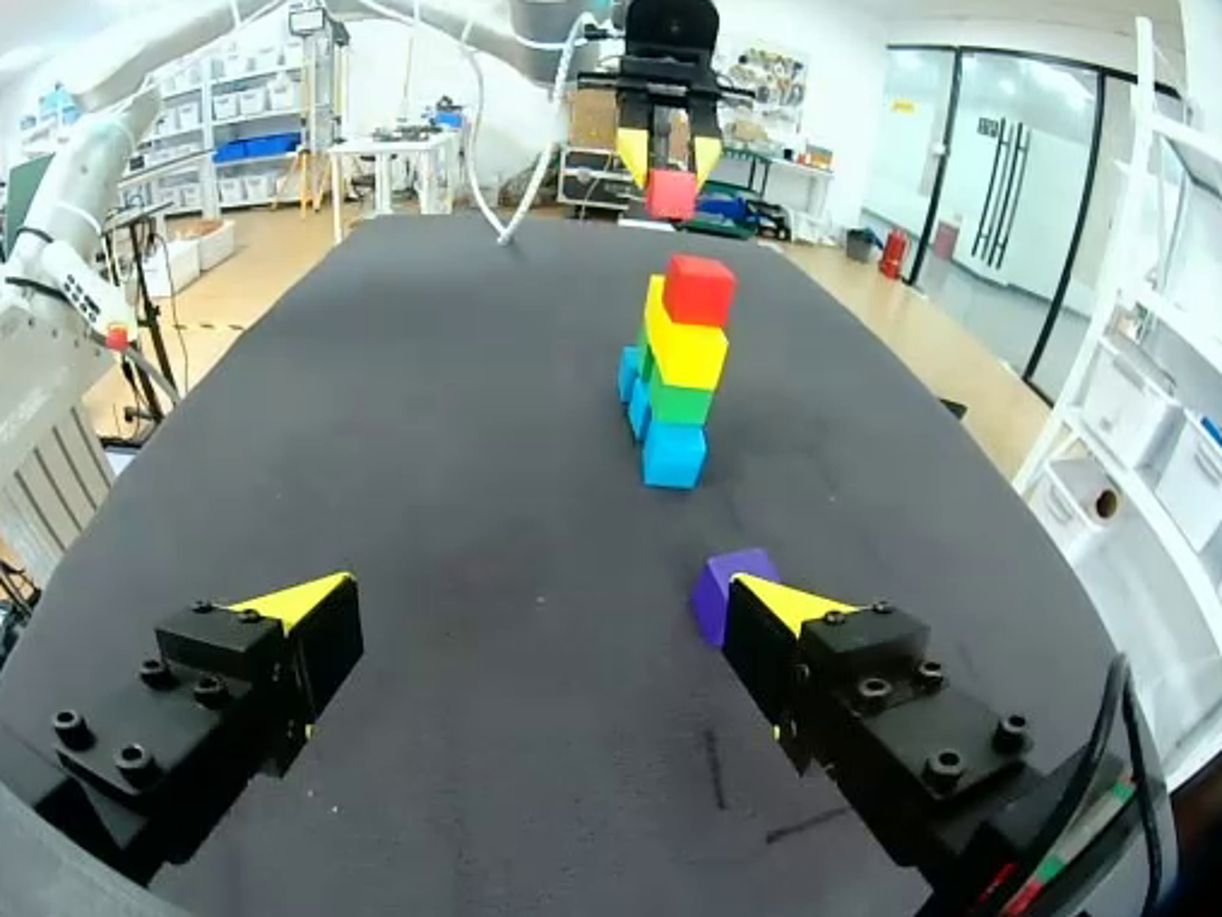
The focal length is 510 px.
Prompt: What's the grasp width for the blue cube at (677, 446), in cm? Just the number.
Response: 3.6

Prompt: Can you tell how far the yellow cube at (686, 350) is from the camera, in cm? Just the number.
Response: 26.0

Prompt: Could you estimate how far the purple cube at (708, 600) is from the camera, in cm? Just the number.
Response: 20.5

